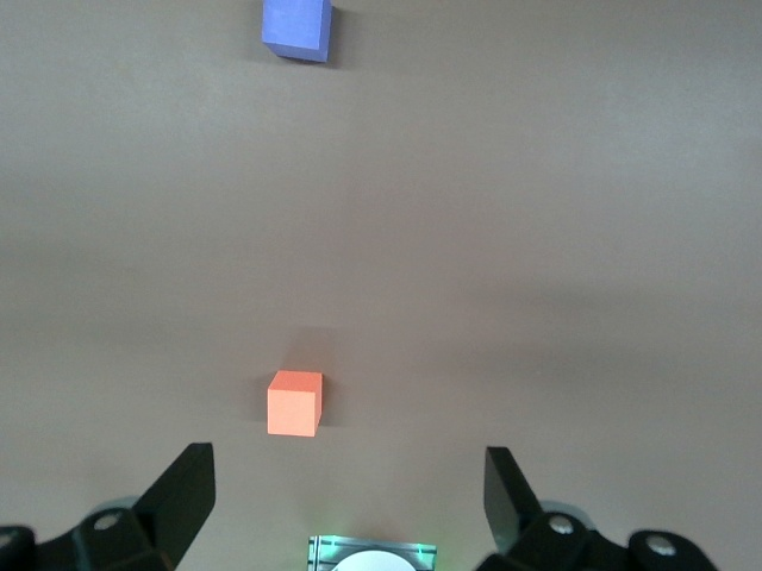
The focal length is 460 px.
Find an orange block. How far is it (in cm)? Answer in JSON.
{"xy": [294, 393], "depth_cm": 57.7}
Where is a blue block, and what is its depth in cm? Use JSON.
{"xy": [294, 24], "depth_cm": 46.7}
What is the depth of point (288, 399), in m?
0.578
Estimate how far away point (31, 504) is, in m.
0.692
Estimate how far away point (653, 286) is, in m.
0.595
